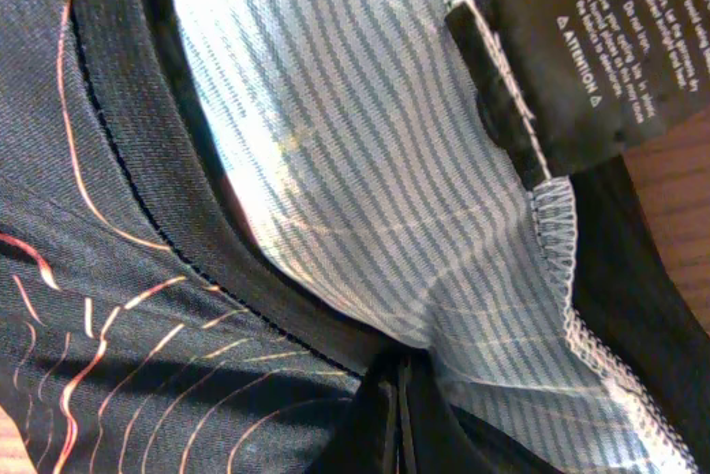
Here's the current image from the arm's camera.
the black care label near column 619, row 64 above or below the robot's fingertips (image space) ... above
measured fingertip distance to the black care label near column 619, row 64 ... 7 centimetres
